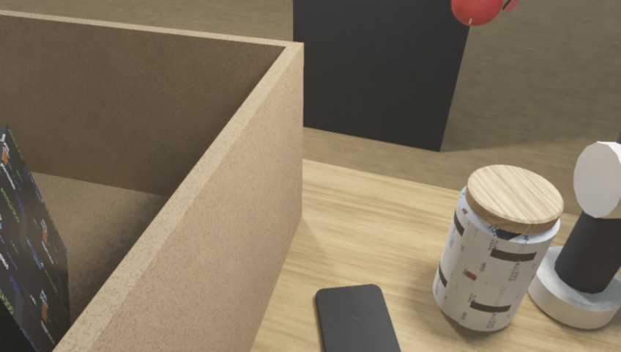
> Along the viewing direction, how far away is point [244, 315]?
Maybe 14.2 inches.
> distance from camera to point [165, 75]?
Roughly 17.8 inches.
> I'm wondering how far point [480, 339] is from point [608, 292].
About 5.1 inches apart.
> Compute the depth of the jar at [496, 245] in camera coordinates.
That's 13.7 inches.
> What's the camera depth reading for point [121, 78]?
Roughly 18.4 inches from the viewpoint.
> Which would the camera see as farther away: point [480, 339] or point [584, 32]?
Point [584, 32] is more distant.
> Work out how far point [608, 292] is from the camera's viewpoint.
About 16.4 inches from the camera.
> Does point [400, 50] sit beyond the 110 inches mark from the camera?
No.
